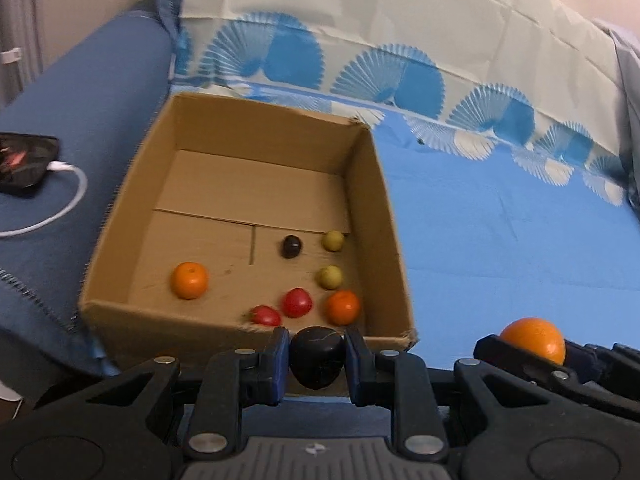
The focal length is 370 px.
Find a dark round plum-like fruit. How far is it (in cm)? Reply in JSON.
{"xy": [316, 348], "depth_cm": 13.3}
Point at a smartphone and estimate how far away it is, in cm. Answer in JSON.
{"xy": [8, 162], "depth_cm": 24.9}
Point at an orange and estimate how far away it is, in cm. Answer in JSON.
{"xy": [540, 336], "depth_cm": 15.0}
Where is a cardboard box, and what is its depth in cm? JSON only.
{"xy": [225, 176], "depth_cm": 50.5}
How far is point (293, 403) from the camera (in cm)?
36.1
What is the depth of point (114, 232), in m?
0.305
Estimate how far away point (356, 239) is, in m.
0.475
